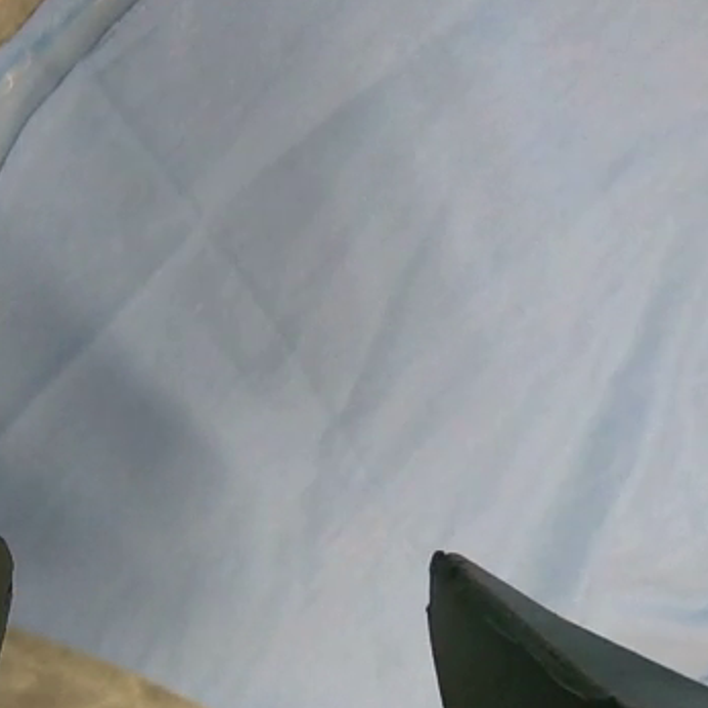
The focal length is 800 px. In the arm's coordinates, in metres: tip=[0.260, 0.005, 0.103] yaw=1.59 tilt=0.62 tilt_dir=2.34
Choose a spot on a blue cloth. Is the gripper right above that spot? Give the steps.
Blue cloth: at (299, 285)
Where the gripper would land: (73, 395)
Gap right in the image ≈ 0.070 m
Gap up in the image ≈ 0.024 m
Image right, in the arm's axes = (cos(yaw), sin(yaw)) = (cos(1.59), sin(1.59)) = (-0.019, 1.000)
Image up, in the arm's axes = (-sin(yaw), cos(yaw)) = (-1.000, -0.019)
Move = gap right × image right + gap up × image up = 0.070 × (-0.019, 1.000) + 0.024 × (-1.000, -0.019) = (-0.025, 0.070) m
Goal = tip + move = (0.260, 0.005) + (-0.025, 0.070) = (0.235, 0.075) m
Length of the move = √((-0.025)² + 0.070²) = 0.074 m
Lined up (within 0.02 m)? 0.074 ≥ 0.02, so no
